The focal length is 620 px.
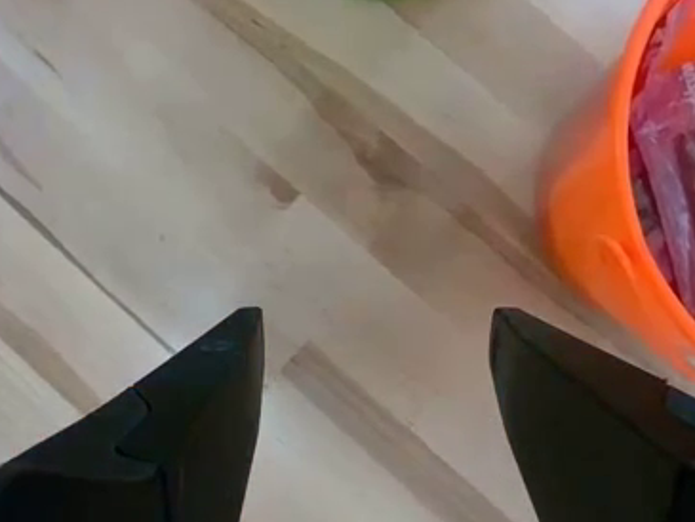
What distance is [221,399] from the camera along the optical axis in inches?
2.95

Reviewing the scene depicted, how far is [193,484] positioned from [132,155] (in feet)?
0.740

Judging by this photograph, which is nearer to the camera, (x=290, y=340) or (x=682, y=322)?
(x=682, y=322)

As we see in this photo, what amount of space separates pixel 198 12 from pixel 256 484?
0.676ft

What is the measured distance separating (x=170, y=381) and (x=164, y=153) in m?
0.209

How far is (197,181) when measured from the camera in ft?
0.873

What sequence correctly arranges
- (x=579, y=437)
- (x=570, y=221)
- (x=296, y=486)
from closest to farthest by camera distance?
(x=579, y=437), (x=570, y=221), (x=296, y=486)

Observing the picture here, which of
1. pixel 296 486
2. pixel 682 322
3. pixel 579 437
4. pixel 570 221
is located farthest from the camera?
pixel 296 486

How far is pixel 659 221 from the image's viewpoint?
0.245 m

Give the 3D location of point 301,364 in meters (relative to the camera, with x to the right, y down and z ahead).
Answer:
(-0.020, 0.044, 0.264)

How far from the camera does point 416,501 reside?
26.4cm

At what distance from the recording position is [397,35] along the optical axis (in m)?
0.272

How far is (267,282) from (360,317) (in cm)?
4.2

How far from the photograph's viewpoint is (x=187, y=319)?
0.263 metres

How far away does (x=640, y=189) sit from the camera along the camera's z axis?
24.6 cm

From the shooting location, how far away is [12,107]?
0.265 meters

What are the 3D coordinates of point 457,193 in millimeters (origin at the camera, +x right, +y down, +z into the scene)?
(48, -29, 270)

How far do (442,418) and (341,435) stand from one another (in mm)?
43

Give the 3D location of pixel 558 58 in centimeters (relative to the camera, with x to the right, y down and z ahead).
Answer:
(9.3, -9.0, 27.3)

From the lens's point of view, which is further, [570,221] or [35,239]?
[35,239]

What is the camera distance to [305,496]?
0.262 metres

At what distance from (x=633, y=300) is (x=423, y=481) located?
0.437ft
